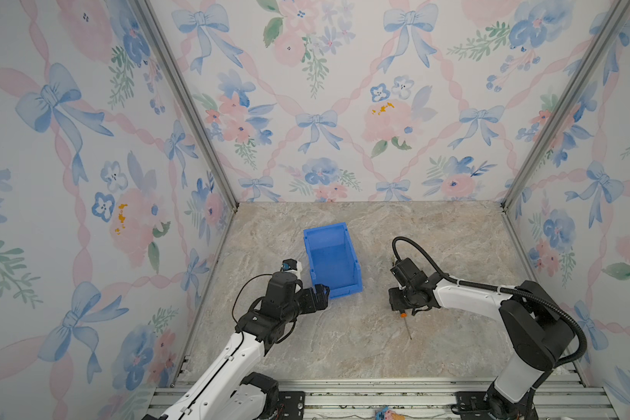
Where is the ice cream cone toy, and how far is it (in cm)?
(388, 419), 71.1 cm
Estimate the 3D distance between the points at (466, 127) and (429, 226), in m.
0.39
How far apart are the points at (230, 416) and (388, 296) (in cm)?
56.0
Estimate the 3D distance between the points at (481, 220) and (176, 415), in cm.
113.3
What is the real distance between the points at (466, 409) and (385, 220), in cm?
69.0
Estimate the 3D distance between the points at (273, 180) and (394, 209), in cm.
52.0
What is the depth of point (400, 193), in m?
1.22
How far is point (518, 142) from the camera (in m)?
1.03
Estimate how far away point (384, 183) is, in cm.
118.1
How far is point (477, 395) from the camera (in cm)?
76.8
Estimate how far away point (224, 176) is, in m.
1.13
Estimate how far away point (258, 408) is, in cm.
62.5
